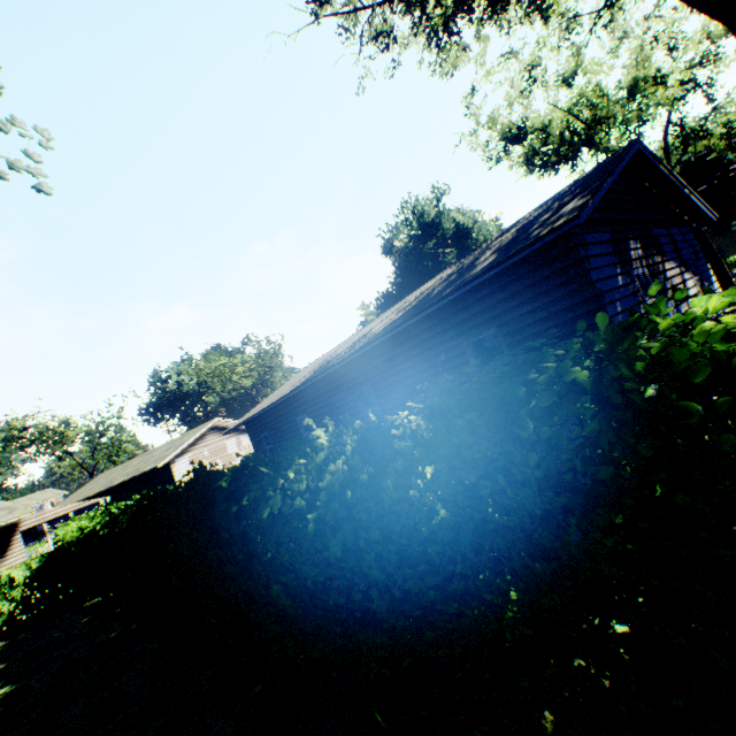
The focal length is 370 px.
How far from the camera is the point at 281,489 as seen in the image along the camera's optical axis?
3652 mm

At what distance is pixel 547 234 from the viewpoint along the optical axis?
18.7 ft

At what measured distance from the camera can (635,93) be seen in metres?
20.0

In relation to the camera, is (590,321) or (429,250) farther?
(429,250)

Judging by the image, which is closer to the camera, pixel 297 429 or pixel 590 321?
pixel 590 321

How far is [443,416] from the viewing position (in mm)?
2354

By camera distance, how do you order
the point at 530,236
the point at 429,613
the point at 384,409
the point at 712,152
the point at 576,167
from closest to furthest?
the point at 429,613, the point at 530,236, the point at 384,409, the point at 712,152, the point at 576,167

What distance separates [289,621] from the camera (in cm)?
445

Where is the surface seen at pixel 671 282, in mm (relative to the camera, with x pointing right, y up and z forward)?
(7739, 2188, 9398)

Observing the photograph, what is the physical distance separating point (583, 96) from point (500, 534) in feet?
101

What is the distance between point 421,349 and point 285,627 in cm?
716

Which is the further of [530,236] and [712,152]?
[712,152]

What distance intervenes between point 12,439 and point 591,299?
75.2 m

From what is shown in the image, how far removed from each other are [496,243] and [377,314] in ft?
212

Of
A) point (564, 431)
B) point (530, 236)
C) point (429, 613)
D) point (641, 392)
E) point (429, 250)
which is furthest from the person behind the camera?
point (429, 250)

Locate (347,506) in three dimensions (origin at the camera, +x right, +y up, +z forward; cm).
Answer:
(-17, -120, 318)

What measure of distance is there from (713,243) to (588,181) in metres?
97.6

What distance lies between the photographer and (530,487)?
1.68m

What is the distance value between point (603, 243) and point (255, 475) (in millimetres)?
7762

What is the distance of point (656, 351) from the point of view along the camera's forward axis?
1695 millimetres

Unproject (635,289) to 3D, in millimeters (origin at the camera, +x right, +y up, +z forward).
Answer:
(5574, 1642, 7672)

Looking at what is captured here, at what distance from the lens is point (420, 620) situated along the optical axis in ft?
9.23

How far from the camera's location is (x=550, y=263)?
7.00 m
